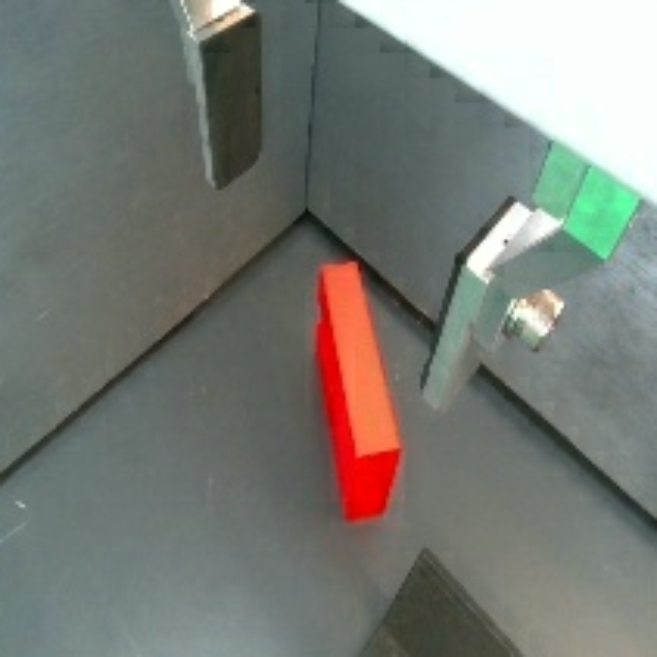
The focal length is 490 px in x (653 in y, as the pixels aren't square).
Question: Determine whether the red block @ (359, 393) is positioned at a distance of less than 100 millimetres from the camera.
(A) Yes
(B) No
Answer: (B) No

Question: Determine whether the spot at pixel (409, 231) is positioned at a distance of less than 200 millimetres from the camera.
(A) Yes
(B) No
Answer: (B) No

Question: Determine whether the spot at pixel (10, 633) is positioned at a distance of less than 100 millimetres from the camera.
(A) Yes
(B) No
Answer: (B) No

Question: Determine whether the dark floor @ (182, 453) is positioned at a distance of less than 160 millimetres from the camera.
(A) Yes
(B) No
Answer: (B) No

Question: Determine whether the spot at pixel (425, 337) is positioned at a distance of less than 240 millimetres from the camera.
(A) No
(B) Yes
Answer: (A) No

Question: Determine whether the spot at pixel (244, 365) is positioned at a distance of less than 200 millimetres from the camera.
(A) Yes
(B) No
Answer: (B) No

